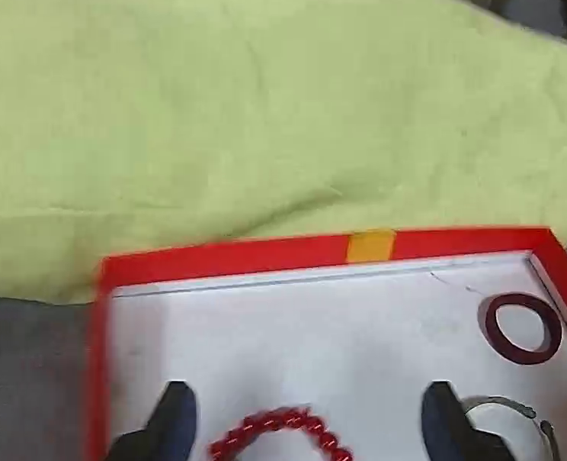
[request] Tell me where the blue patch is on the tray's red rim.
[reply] The patch is yellow, not blue; it's on the far rim.
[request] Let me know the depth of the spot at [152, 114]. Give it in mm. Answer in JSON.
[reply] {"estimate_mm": 215}
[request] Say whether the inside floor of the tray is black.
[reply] No, it's white.
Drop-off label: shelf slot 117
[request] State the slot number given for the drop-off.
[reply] Slot 117
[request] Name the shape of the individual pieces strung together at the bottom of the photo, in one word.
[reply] Round
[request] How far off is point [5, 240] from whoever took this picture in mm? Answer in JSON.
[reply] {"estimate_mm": 190}
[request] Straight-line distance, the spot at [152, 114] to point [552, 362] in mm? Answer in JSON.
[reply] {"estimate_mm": 247}
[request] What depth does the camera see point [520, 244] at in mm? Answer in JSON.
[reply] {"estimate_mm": 266}
